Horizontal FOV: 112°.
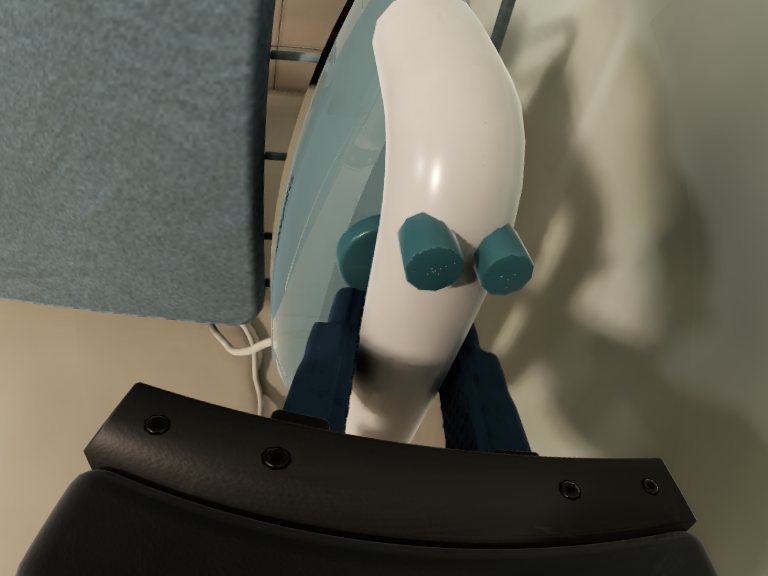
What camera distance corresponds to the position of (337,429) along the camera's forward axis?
8.1 cm

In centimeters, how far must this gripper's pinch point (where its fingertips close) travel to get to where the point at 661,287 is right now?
13.9

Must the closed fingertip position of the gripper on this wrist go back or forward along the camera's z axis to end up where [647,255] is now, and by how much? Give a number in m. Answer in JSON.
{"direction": "forward", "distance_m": 0.028}

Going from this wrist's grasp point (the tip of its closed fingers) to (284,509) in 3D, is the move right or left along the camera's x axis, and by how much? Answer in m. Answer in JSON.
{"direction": "left", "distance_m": 0.020}

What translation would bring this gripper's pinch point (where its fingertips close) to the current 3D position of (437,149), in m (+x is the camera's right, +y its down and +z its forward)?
(0.004, -0.040, -0.078)

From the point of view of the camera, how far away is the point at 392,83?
0.08 m

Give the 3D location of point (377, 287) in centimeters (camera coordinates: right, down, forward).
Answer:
(-0.2, 0.0, 9.8)

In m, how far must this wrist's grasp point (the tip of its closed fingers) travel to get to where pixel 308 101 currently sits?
0.12

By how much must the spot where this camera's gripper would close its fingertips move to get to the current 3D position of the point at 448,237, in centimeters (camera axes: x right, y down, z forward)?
(0.6, -2.2, -7.9)

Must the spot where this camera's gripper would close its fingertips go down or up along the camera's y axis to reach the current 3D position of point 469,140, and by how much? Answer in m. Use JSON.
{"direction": "up", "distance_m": 0.042}

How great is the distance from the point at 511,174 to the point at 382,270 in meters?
0.04

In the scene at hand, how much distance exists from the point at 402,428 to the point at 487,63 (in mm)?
114

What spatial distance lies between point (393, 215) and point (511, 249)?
0.086ft

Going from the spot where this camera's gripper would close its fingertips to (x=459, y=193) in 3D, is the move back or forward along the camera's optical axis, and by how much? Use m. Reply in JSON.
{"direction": "back", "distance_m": 0.077}

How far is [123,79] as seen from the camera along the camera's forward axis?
0.16m

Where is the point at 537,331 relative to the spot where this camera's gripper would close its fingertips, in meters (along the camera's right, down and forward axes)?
(0.112, 0.021, 0.134)

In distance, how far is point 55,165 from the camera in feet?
0.62

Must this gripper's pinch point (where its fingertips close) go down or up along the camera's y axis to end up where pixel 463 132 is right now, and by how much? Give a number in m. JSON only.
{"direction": "up", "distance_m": 0.043}

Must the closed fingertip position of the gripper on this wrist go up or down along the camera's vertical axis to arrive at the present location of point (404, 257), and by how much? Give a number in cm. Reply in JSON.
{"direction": "up", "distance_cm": 1.8}

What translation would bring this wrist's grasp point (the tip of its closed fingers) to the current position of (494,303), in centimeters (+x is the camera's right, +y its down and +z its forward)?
(9.8, 0.2, 21.1)
